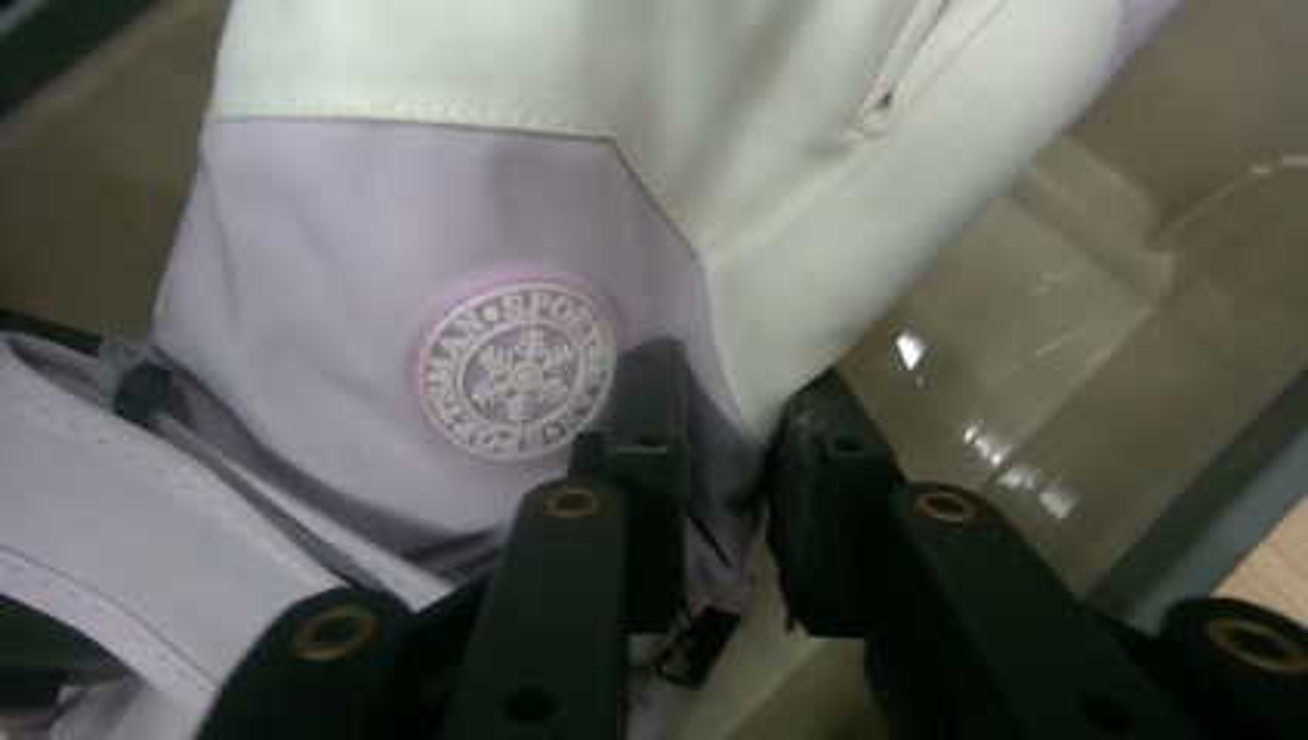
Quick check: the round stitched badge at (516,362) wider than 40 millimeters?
No.
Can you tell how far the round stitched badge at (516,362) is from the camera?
The depth is 0.08 meters.
